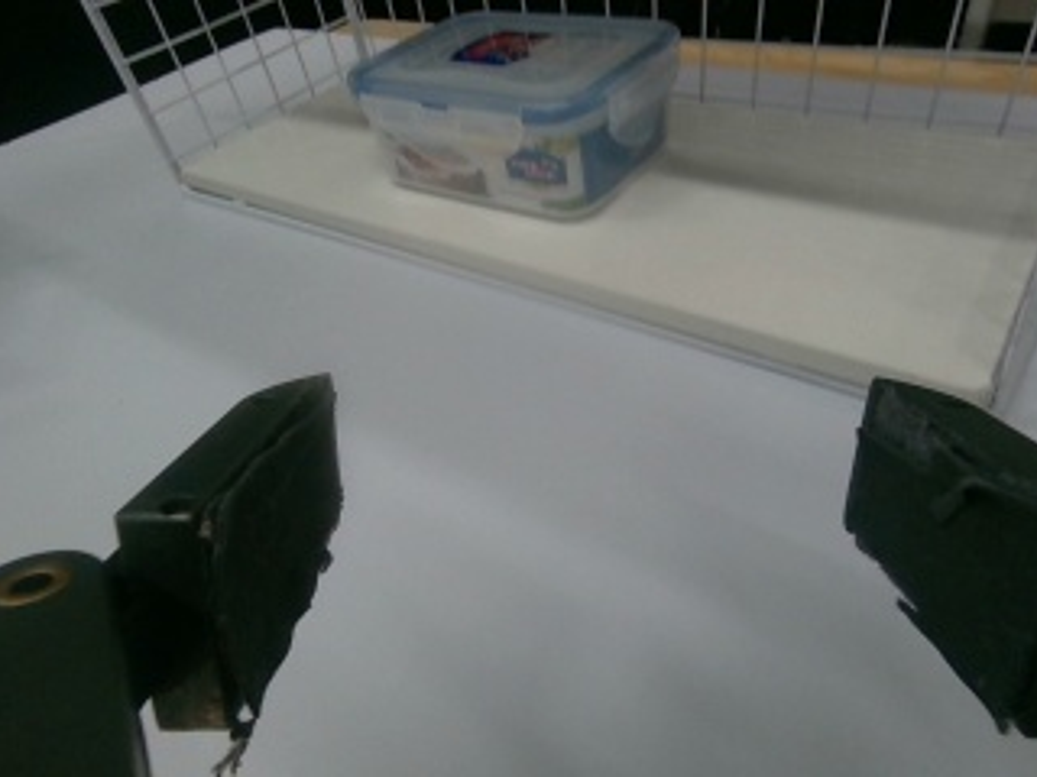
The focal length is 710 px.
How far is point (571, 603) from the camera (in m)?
0.174
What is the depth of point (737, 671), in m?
0.156
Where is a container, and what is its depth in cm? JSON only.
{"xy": [520, 108], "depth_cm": 24.6}
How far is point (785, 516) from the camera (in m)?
0.183
